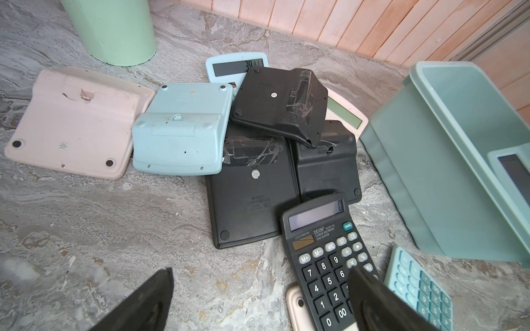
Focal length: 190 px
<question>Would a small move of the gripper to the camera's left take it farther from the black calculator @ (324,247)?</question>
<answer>yes</answer>
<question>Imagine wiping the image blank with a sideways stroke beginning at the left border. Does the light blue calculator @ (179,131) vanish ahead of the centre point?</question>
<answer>yes</answer>
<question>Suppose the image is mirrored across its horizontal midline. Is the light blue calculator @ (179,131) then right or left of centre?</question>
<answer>left</answer>
